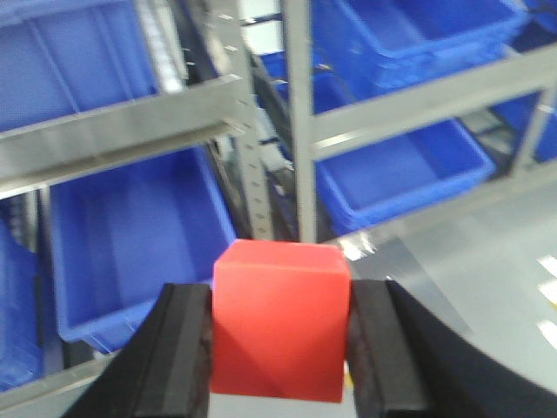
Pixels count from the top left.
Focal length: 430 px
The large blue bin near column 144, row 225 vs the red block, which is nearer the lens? the red block
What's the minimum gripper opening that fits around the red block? ~3.2 cm
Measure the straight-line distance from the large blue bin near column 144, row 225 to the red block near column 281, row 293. ~102.1 cm
